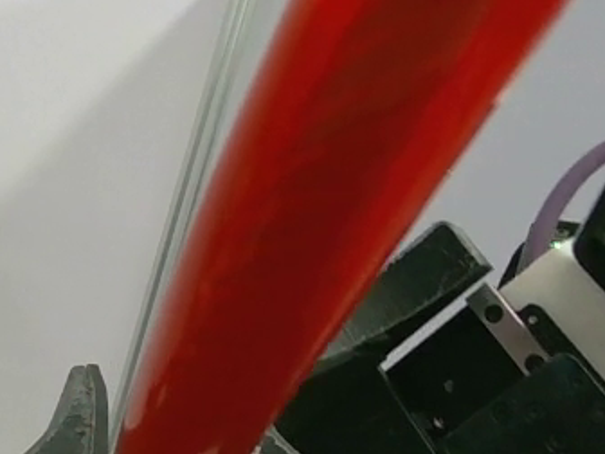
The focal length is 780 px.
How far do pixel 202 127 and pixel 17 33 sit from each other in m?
0.356

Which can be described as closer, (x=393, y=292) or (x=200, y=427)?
(x=200, y=427)

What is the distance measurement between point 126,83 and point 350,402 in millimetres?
838

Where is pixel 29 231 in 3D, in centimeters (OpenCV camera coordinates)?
(-33.0, 0.4, 90.7)

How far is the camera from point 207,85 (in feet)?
3.801

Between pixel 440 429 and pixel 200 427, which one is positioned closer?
pixel 200 427

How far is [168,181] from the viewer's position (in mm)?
1120

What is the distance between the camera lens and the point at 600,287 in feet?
0.837

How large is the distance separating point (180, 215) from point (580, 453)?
936 millimetres

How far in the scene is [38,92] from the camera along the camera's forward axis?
0.883 meters

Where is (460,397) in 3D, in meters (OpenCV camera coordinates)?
(0.050, 0.055, 0.258)

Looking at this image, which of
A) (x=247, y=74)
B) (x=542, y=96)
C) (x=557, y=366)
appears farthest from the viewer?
(x=247, y=74)

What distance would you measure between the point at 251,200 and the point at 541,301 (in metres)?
0.217

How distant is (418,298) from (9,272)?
752mm

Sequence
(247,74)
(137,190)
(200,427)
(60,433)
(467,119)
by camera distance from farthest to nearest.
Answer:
(247,74), (137,190), (60,433), (200,427), (467,119)

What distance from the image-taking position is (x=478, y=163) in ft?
3.124

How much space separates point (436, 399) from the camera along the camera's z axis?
0.851 feet

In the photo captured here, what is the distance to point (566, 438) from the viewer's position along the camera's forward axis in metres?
0.230

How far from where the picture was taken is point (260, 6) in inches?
46.48

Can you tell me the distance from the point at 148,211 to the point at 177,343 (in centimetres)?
104.3

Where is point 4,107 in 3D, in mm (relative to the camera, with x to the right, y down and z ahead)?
(-335, -135, 845)

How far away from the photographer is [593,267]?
0.836 ft

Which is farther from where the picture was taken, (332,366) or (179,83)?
(179,83)
